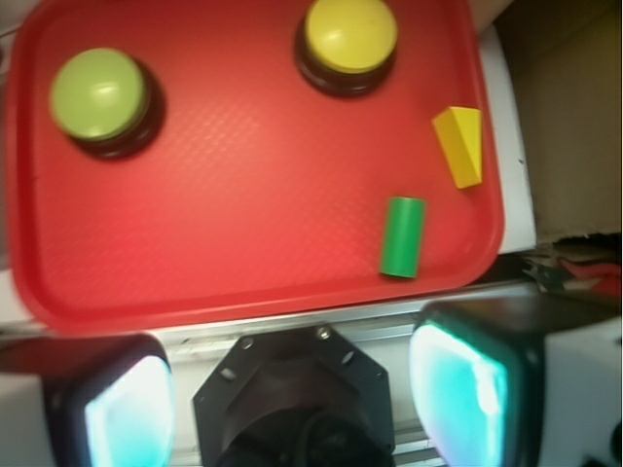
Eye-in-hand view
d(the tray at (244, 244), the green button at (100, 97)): 16.1 cm.
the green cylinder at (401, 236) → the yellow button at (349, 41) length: 16.3 cm.
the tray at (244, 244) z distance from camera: 27.6 cm.
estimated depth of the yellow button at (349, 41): 25.1 cm.
